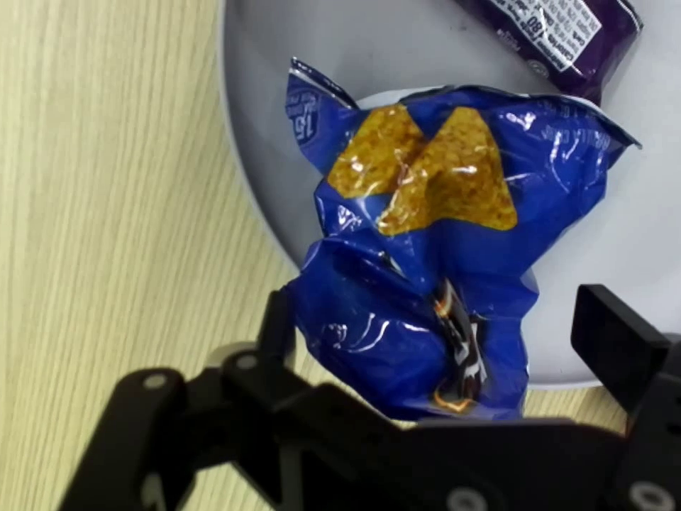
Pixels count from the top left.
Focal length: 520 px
### Report the depth value at point <506, 46>.
Options: 11.7 centimetres | 33.9 centimetres | 19.9 centimetres
19.9 centimetres

### Estimate how far from the lens point <176, 296> is.
Options: 92.4 centimetres | 46.4 centimetres | 11.7 centimetres | 23.3 centimetres
23.3 centimetres

### How far off is point <272, 99> from whoever took this picture?
Options: 4.3 centimetres | 9.4 centimetres | 2.0 centimetres | 20.2 centimetres
20.2 centimetres

